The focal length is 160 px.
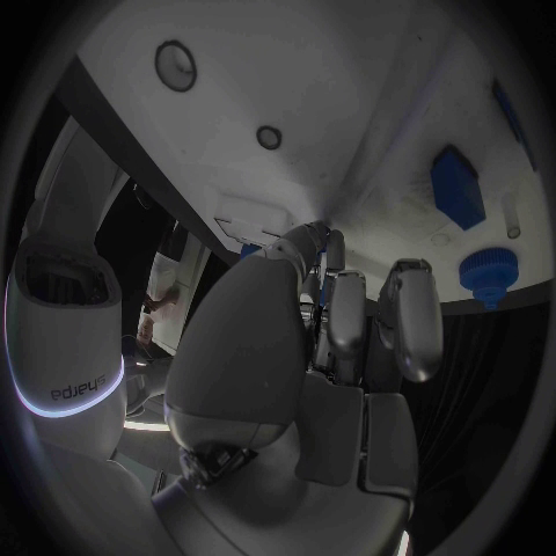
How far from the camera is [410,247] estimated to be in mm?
96

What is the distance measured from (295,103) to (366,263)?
0.139 m

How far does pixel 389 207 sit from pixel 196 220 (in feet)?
0.884

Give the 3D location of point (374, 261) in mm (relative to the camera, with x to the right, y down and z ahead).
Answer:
(98, -15, 146)

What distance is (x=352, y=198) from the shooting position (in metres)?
0.090

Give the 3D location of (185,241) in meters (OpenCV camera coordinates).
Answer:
(-1.070, -0.341, 1.574)

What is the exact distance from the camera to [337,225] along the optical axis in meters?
0.124

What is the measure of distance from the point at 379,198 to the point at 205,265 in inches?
64.33

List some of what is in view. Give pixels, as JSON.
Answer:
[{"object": "block", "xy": [458, 187]}]

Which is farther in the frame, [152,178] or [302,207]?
[152,178]

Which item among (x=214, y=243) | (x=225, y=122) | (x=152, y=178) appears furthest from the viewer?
(x=214, y=243)

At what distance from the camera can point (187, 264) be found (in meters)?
1.570

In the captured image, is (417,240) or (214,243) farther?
(214,243)

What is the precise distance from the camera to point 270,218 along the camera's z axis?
12.9cm

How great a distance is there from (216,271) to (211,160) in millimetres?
1468

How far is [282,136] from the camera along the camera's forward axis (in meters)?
0.060

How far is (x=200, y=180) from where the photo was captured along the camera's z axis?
0.122 metres

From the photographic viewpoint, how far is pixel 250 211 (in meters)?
0.132
